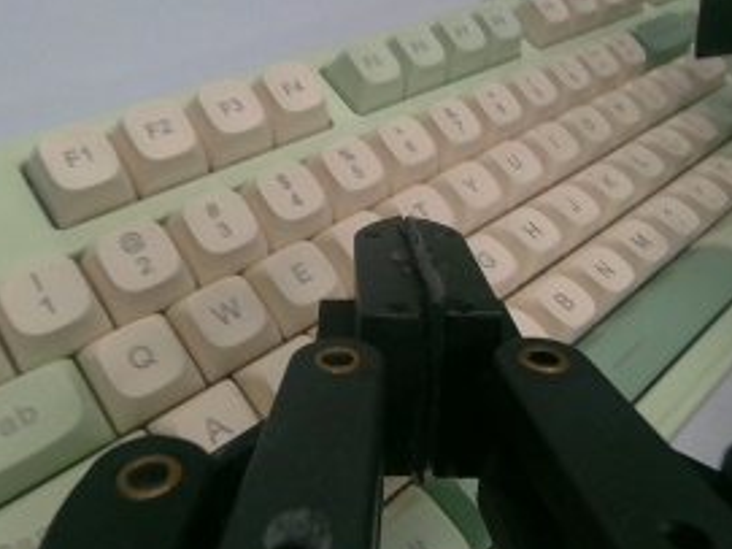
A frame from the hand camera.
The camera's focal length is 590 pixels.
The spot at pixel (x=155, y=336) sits 11 cm from the camera.
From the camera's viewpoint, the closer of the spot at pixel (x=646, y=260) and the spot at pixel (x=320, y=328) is the spot at pixel (x=320, y=328).
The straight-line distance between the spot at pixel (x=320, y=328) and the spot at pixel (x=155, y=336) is 4 cm.
